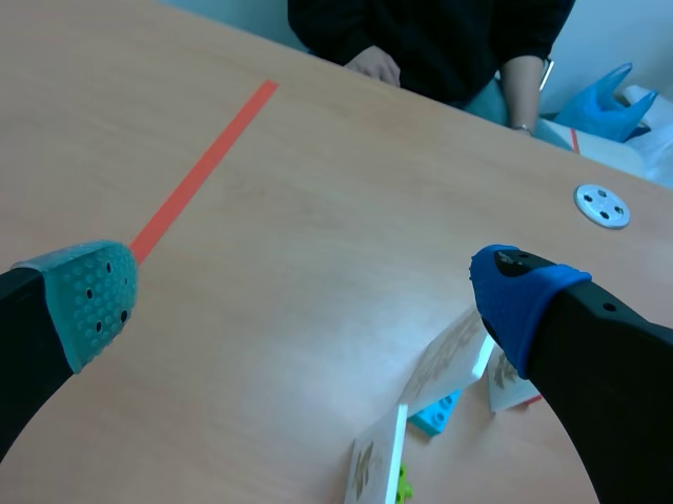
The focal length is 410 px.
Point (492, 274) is 260 millimeters above the tabletop.
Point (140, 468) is 0 millimeters above the tabletop.
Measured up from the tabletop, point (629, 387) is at 283 millimeters.
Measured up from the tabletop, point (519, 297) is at 266 millimeters.
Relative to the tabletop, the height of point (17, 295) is 265 millimeters.
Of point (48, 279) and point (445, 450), point (445, 450) is lower.
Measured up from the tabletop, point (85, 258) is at 256 millimeters.
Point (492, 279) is 260 millimeters above the tabletop.
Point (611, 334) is 284 millimeters above the tabletop.
